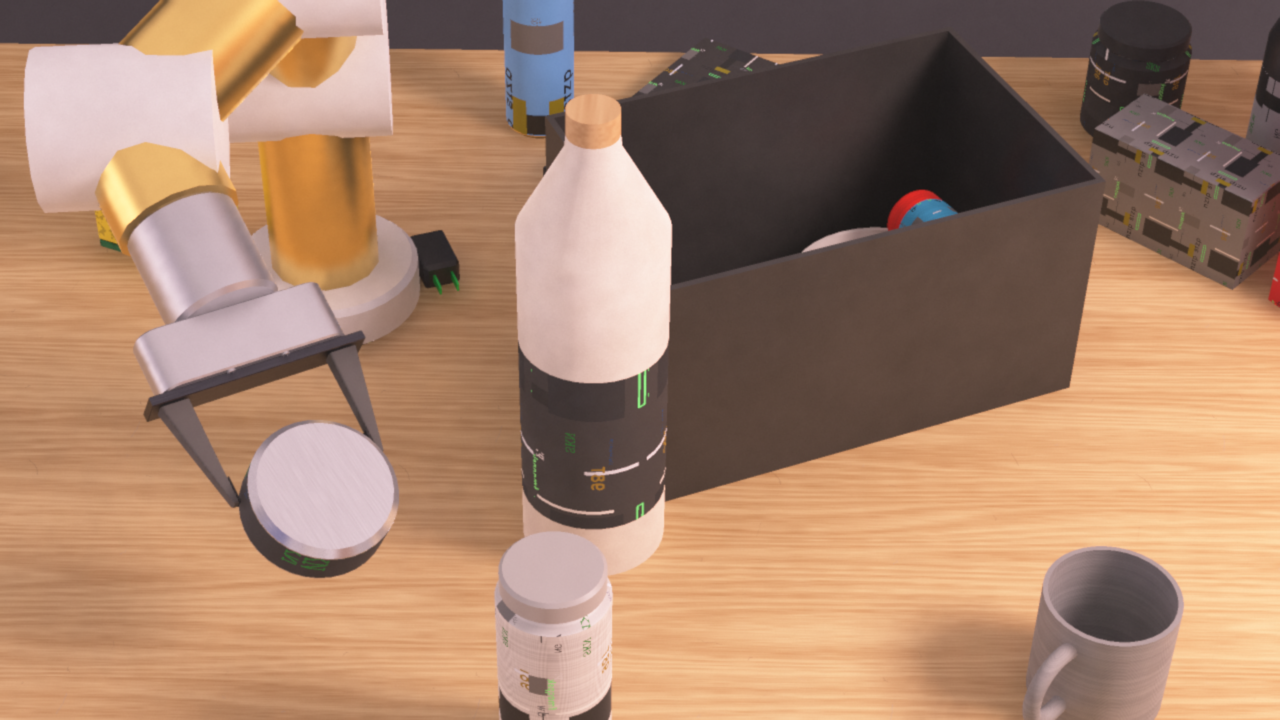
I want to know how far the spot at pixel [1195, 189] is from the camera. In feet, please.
approx. 5.2 ft
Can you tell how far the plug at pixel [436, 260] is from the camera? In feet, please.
approx. 5.2 ft
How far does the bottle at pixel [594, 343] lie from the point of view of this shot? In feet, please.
approx. 4.1 ft
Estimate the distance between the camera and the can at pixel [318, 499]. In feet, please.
approx. 4.0 ft
